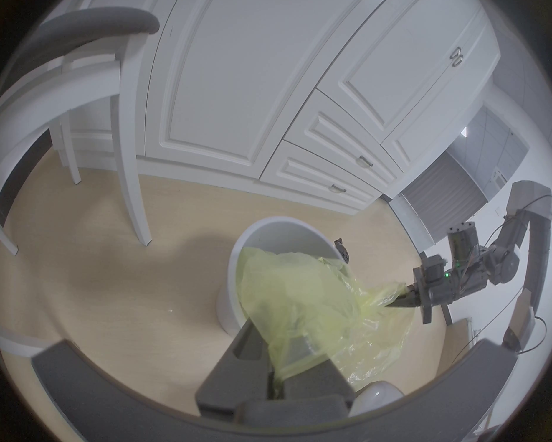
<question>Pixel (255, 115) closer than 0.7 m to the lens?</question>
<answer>yes</answer>
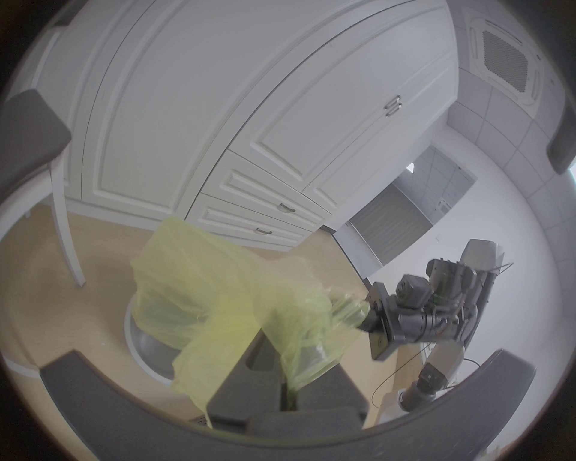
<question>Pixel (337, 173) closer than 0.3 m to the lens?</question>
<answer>no</answer>
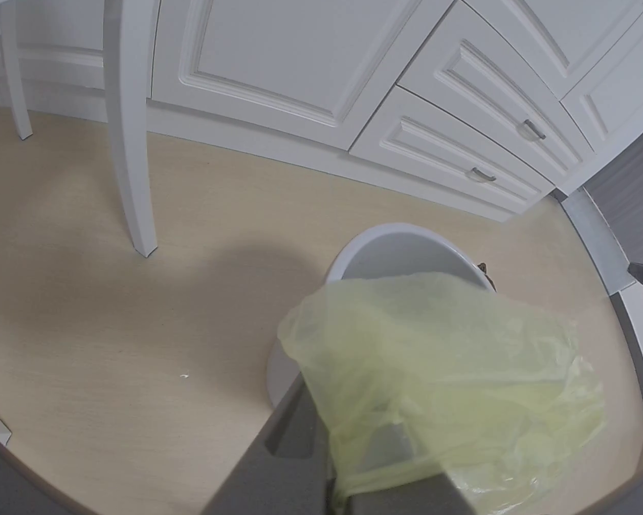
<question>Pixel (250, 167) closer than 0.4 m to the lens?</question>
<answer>no</answer>
